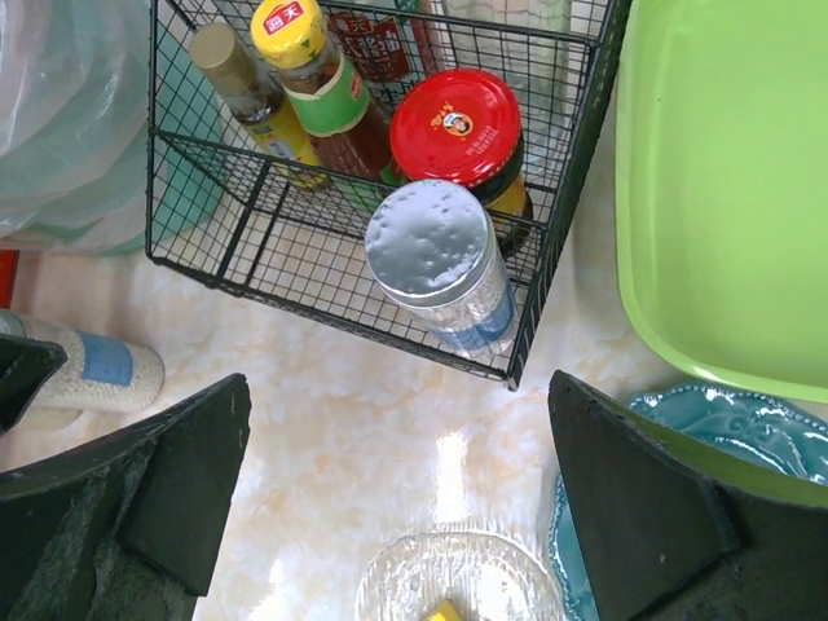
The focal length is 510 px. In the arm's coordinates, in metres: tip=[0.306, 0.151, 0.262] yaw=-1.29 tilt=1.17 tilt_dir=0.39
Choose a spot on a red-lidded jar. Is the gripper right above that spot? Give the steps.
Red-lidded jar: at (456, 128)
Going straight down, the gripper lands at: (486, 433)
Error right in the image ~ 0.008 m, ignoring height (the point only appears left of the landing spot because of the viewpoint)
Error up in the image ~ 0.135 m
Image right, in the arm's axes = (cos(yaw), sin(yaw)) = (cos(-1.29), sin(-1.29)) = (0.277, -0.961)
Image up, in the arm's axes = (-sin(yaw), cos(yaw)) = (0.961, 0.277)
Move = error right * image right + error up * image up = 0.008 * (0.277, -0.961) + 0.135 * (0.961, 0.277) = (0.132, 0.030) m
Target = tip + move = (0.306, 0.151) + (0.132, 0.030) = (0.438, 0.181) m
Distance to move = sqrt(0.132**2 + 0.030**2) = 0.135 m
Lined up (within 0.02 m)? 0.135 >= 0.02, so no
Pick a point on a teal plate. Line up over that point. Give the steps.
Teal plate: at (757, 427)
Going straight down, the gripper lands at: (486, 433)
Error right in the image ~ 0.177 m
Error up in the image ~ 0.000 m
Image right, in the arm's axes = (cos(yaw), sin(yaw)) = (cos(-1.29), sin(-1.29)) = (0.277, -0.961)
Image up, in the arm's axes = (-sin(yaw), cos(yaw)) = (0.961, 0.277)
Move = error right * image right + error up * image up = 0.177 * (0.277, -0.961) + 0.000 * (0.961, 0.277) = (0.049, -0.170) m
Target = tip + move = (0.306, 0.151) + (0.049, -0.170) = (0.355, -0.019) m
Distance to move = sqrt(0.049**2 + (-0.170)**2) = 0.177 m
Lined up before the move (within 0.02 m)? 0.177 >= 0.02, so no
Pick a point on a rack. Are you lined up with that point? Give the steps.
Rack: at (228, 223)
Going straight down, the gripper lands at: (486, 433)
Error right in the image ~ -0.233 m
Error up in the image ~ 0.193 m
Image right, in the arm's axes = (cos(yaw), sin(yaw)) = (cos(-1.29), sin(-1.29)) = (0.277, -0.961)
Image up, in the arm's axes = (-sin(yaw), cos(yaw)) = (0.961, 0.277)
Move = error right * image right + error up * image up = -0.233 * (0.277, -0.961) + 0.193 * (0.961, 0.277) = (0.121, 0.277) m
Target = tip + move = (0.306, 0.151) + (0.121, 0.277) = (0.427, 0.428) m
Distance to move = sqrt(0.121**2 + 0.277**2) = 0.302 m
Lined up (within 0.02 m)? 0.302 >= 0.02, so no
